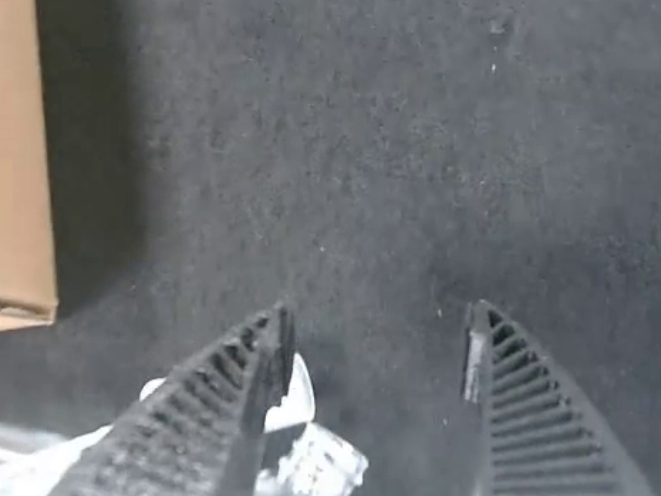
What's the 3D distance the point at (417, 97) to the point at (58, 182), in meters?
0.115 m
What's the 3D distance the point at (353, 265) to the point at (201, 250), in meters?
0.046 m
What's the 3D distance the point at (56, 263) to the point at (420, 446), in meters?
0.120 m
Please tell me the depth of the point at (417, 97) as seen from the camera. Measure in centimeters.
20.5 cm
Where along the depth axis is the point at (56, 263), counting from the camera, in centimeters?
19.5 cm
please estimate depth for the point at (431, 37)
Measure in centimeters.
20.8 cm
